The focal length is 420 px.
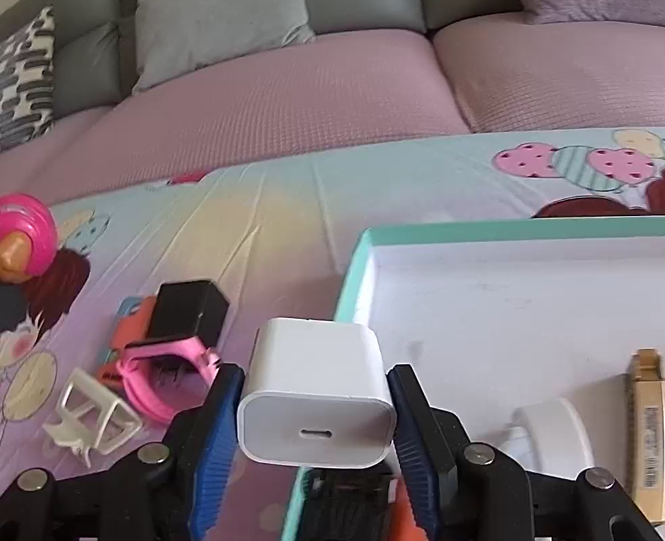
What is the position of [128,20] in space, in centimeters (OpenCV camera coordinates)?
(-54.0, -67.4, 87.7)

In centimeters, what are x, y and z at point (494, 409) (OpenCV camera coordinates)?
(7.4, 6.3, 17.4)

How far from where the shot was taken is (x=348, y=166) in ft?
1.141

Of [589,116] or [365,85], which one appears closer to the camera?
[589,116]

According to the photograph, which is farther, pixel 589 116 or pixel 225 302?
pixel 589 116

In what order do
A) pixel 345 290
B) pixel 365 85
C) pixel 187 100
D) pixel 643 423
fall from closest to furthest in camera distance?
pixel 643 423 < pixel 345 290 < pixel 365 85 < pixel 187 100

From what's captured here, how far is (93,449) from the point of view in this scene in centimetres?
20.2

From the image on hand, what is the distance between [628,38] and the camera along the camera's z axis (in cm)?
47.6

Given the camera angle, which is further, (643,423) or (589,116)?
(589,116)

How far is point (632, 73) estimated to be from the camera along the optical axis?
38.6 centimetres

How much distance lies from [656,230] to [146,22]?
0.938 meters

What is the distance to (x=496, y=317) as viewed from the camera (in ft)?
0.680

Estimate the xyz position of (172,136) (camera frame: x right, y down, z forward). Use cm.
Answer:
(-22.1, -18.6, 52.9)

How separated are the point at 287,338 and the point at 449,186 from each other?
221 millimetres

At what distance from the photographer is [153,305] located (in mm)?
255

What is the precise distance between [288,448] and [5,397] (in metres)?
0.290

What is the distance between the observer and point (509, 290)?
0.216 m

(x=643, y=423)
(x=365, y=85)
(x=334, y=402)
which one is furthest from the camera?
(x=365, y=85)

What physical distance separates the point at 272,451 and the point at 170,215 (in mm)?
303

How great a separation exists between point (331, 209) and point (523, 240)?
144mm

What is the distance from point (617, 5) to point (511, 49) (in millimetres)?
333

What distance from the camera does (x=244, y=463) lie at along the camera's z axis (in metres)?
0.187

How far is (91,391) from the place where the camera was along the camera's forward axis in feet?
0.669
